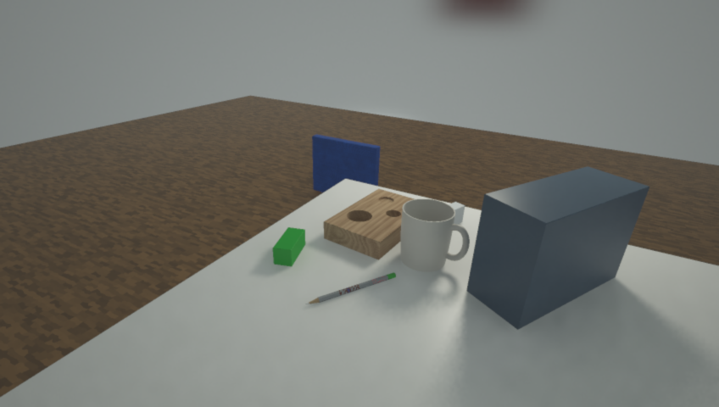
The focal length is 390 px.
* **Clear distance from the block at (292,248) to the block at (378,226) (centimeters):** 4 cm
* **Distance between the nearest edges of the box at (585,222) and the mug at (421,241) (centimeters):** 3 cm
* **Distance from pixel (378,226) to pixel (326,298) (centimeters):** 17 cm
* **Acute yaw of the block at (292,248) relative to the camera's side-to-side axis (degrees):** 79 deg
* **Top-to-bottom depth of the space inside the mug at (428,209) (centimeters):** 9 cm
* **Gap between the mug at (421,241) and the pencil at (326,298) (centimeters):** 3 cm
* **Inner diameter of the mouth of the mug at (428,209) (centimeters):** 8 cm
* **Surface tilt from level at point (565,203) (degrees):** 0 deg
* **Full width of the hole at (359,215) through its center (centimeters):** 4 cm
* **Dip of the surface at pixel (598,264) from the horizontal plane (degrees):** 90 deg
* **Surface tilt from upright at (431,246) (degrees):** 2 deg
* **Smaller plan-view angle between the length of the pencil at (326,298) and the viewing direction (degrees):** 59 deg
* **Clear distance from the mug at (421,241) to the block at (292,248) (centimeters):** 16 cm
